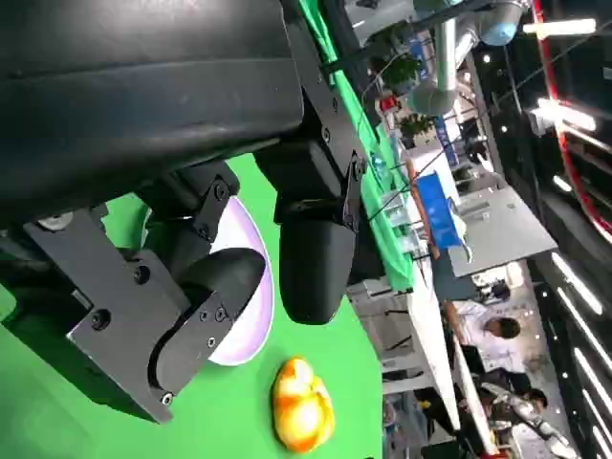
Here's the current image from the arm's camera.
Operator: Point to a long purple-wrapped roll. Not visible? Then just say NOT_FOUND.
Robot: NOT_FOUND
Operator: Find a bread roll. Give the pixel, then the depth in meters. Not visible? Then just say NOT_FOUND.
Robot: (x=303, y=405), 0.4 m
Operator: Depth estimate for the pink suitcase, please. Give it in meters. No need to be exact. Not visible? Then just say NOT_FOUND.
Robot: NOT_FOUND
